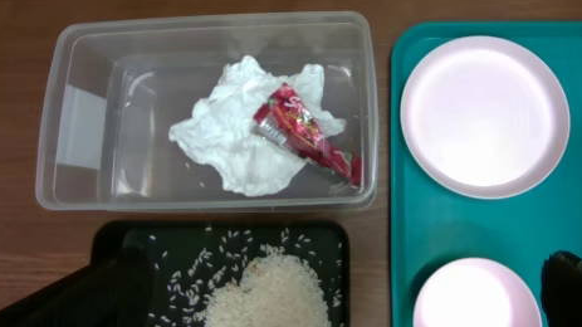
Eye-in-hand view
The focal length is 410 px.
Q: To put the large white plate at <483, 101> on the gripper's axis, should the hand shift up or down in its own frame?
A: down
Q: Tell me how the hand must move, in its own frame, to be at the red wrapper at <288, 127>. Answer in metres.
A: left: 0.064m; down: 0.121m; forward: 0.311m
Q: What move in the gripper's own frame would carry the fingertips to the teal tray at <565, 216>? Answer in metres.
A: right: 0.237m; down: 0.218m; forward: 0.286m
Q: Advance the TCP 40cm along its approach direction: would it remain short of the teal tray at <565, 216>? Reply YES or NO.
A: NO
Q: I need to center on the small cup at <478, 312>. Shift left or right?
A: right
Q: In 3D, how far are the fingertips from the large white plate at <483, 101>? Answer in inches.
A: about 16.4in
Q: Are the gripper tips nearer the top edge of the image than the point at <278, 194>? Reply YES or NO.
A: NO
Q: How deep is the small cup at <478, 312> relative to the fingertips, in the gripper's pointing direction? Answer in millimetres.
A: about 221mm
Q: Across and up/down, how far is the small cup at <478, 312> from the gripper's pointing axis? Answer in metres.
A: right: 0.133m; down: 0.290m
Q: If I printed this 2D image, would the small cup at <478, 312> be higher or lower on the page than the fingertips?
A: lower
